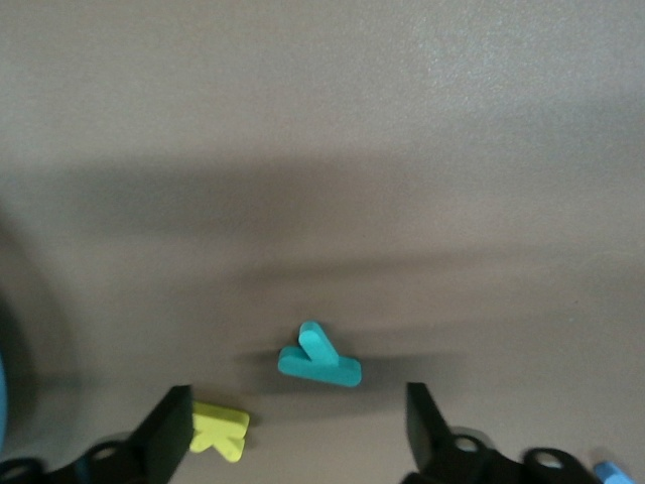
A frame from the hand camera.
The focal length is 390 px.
Is it the case that pixel (189, 258) lies farther from the camera than pixel (204, 36)? Return JSON.

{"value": true}

Is it the case that pixel (457, 446) lies farther from the camera than pixel (377, 403)? Return JSON.

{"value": false}

Is it the case that pixel (363, 376) lies farther from the camera than pixel (436, 147)? Return JSON.

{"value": true}

Does pixel (148, 200) lie beyond 6 centimeters of the camera? Return JSON.

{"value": true}

Q: distance between pixel (189, 258) and pixel (148, 200) (cm)? Return JSON.

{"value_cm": 2.7}

